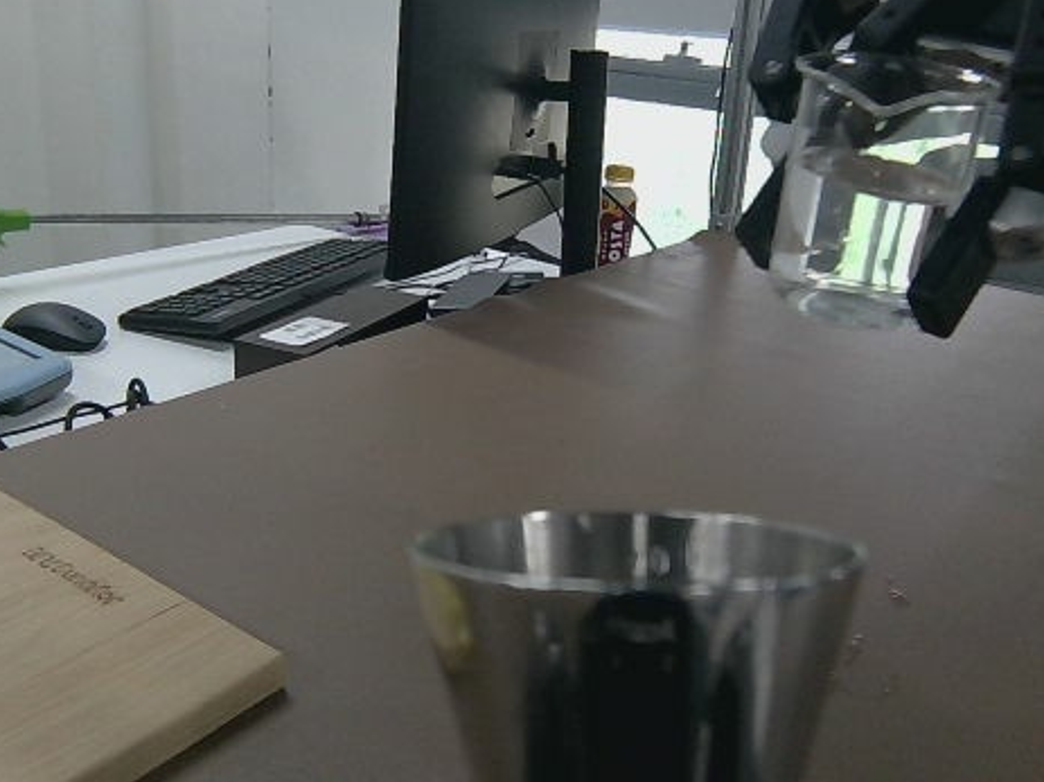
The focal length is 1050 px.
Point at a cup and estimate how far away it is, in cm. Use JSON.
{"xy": [634, 663], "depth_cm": 15.4}
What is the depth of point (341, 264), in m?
1.38
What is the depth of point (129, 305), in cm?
125.3
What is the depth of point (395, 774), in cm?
40.6
